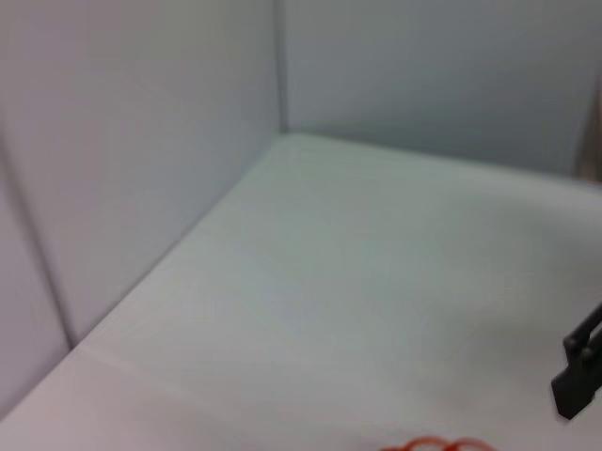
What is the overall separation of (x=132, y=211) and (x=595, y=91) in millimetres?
522

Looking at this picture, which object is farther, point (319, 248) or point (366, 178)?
point (366, 178)

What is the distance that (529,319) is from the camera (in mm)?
476

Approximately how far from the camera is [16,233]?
377mm

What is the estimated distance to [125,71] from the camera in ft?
1.438

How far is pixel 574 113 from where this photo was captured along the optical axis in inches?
26.41

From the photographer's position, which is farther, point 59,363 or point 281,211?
point 281,211

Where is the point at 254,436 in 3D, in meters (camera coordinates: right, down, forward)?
(-0.026, 0.137, 0.378)

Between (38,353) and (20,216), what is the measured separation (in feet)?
0.347

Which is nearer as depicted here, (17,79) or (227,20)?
(17,79)

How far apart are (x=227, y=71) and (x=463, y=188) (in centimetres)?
28.6

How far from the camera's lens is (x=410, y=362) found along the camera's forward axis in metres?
0.435

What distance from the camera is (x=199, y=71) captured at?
1.736 ft

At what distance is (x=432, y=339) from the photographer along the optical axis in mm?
455

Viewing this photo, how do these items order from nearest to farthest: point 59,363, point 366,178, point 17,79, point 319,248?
point 17,79, point 59,363, point 319,248, point 366,178

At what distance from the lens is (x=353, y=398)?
40.6cm

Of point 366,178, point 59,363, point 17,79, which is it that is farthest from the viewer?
point 366,178

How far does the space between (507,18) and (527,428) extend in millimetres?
436

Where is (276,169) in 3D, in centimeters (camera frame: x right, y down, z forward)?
(-2.2, -6.8, 66.7)

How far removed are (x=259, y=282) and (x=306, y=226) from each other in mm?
97

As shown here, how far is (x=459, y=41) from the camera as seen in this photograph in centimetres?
64.6

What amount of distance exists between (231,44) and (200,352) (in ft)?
1.019

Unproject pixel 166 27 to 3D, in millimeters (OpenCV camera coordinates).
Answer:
(-105, -165, 474)
